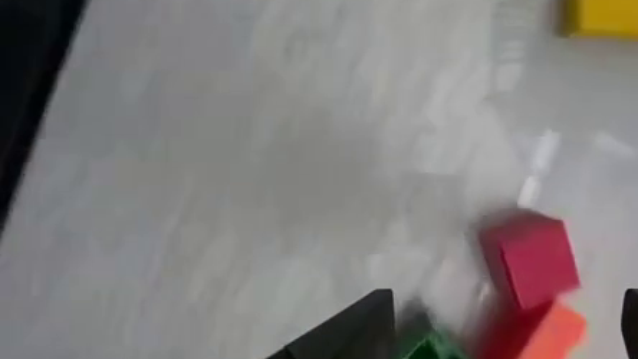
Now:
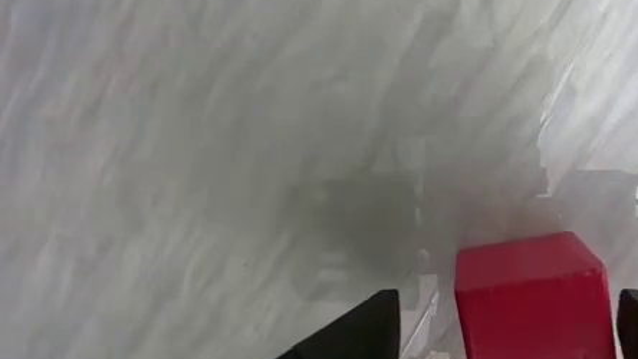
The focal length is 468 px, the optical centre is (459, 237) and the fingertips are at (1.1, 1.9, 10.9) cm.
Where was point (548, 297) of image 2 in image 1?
[544, 245]
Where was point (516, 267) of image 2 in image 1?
[526, 236]
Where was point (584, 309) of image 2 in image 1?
[561, 251]
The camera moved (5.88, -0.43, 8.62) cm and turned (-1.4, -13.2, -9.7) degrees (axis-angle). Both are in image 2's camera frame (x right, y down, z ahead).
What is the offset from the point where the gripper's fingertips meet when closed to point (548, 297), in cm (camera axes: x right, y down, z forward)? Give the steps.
Match in image 1: (544, 245)
Lens distortion: small
Corrected for the turn = (544, 245) rotated by (1.4, 13.2, 9.7) degrees = (660, 259)
Parallax in x = 660 - 548 = 112 px
Pixels from centre = 660 - 459 = 201 px
Depth = (focal length · move right - pixels from centre · move ahead) / parallax = (468 · 5.88 - 201 · 8.62) / 112 = (2751.84 - 1732.62) / 112 = 1019.22 / 112 = 9.1 cm
Right of the camera = (x - centre x) · depth / focal length = (548 - 459) · 9.1 / 468 = 1.7 cm
Down from the camera = (y - centre y) · depth / focal length = (297 - 237) · 9.1 / 468 = 1.2 cm
From the fingertips = (right, down, depth) - fingertips = (1.7, 1.2, 9.1) - (1.1, 1.9, 10.9) = (0.6, -0.7, -1.8) cm
Would the fingertips close on that exact spot? maybe
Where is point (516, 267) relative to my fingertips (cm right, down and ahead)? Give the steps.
Match in image 1: (526, 236)
Lens distortion: small
Corrected for the turn = (526, 236) rotated by (1.4, 13.2, 9.7) degrees = (642, 246)
Parallax in x = 642 - 516 = 126 px
Pixels from centre = 642 - 459 = 183 px
Depth = (focal length · move right - pixels from centre · move ahead) / parallax = (468 · 5.88 - 183 · 8.62) / 126 = (2751.84 - 1577.46) / 126 = 1174.38 / 126 = 9.3 cm
Right of the camera = (x - centre x) · depth / focal length = (516 - 459) · 9.3 / 468 = 1.1 cm
Down from the camera = (y - centre y) · depth / focal length = (267 - 237) · 9.3 / 468 = 0.6 cm
From the fingertips = (right, down, depth) - fingertips = (1.1, 0.6, 9.3) - (1.1, 1.9, 10.9) = (0.0, -1.3, -1.6) cm
Would the fingertips close on that exact spot? maybe
